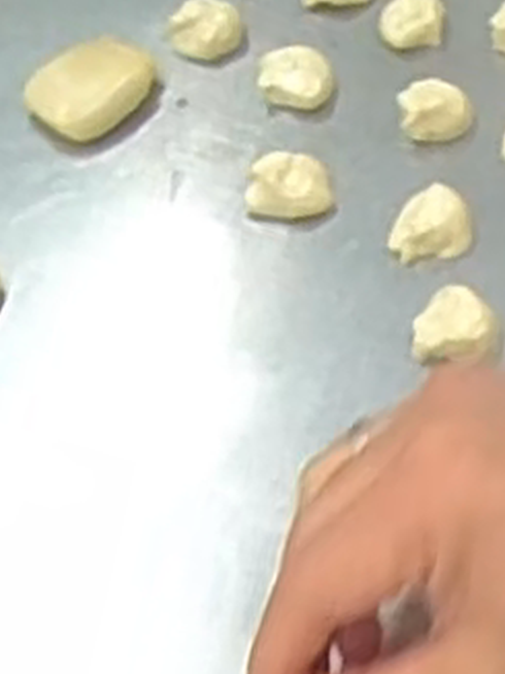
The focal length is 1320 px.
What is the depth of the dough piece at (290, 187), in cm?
46.9
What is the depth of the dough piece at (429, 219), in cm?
45.9
